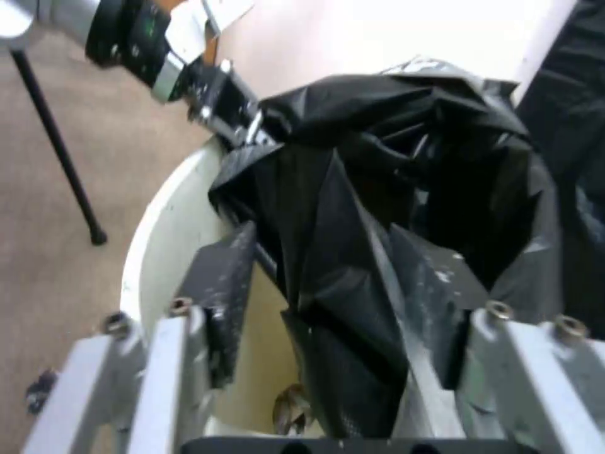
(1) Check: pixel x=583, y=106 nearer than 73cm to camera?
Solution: Yes
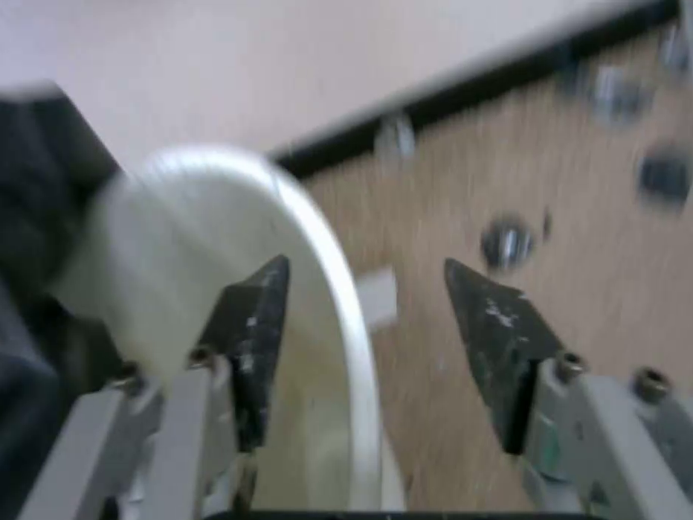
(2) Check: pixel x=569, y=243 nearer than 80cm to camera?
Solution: Yes
